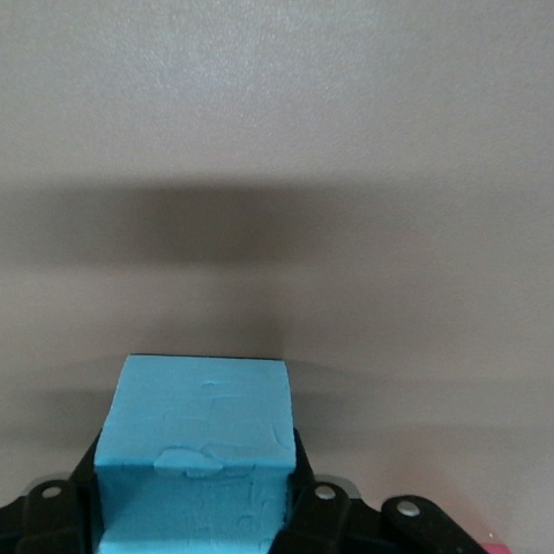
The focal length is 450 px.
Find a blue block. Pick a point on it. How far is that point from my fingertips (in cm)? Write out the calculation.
Where the fingertips would meet: pixel (199, 451), depth ≈ 16.4 cm
Blue block: pixel (196, 447), depth ≈ 12.7 cm
Forward = object depth - fingertip depth = 12.7 - 16.4 = -3.7 cm
Right of the fingertips ≈ 0.2 cm
Down from the fingertips ≈ -1.5 cm
Total distance = √(forward² + right² + down²) = √((-3.7)² + 0.2² + (-1.5)²) = 4.0 cm
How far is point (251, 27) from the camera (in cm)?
13.9
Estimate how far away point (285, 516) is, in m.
0.127
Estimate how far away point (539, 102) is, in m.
0.146
